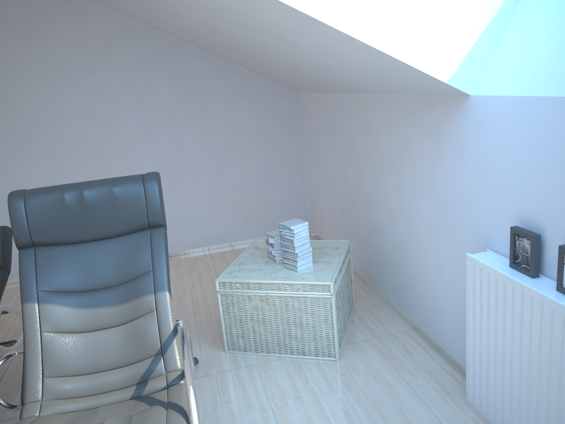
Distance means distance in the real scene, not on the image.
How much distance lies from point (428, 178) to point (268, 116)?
2538 millimetres

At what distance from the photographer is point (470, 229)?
2427 mm

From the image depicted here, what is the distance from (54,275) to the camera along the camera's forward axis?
2.37 m

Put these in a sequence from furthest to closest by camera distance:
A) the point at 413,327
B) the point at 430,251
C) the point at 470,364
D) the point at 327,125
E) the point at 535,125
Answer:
1. the point at 327,125
2. the point at 413,327
3. the point at 430,251
4. the point at 470,364
5. the point at 535,125

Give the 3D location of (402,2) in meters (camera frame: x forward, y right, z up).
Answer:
(2.08, 0.51, 0.89)

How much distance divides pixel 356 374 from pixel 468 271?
37.0 inches

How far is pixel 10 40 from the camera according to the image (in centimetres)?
427

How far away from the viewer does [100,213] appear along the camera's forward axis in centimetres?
247

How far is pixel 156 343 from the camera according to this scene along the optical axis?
229 cm

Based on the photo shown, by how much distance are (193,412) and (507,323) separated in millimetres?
1323

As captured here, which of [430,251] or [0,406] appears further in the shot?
[430,251]

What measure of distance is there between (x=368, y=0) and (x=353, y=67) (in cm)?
63

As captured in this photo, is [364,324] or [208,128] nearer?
[364,324]

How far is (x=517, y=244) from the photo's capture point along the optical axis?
204 centimetres

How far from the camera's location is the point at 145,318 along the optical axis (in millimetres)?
2337

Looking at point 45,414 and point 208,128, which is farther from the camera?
point 208,128

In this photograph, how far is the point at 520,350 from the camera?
6.59ft

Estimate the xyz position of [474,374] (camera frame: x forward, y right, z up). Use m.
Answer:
(2.36, 0.93, -0.78)

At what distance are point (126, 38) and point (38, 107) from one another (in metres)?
1.02

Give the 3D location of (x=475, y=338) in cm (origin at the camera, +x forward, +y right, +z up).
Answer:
(231, 91, -60)

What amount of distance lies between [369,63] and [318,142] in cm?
218

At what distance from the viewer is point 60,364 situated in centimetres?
221

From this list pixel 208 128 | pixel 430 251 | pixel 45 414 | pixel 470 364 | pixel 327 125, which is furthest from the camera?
pixel 208 128
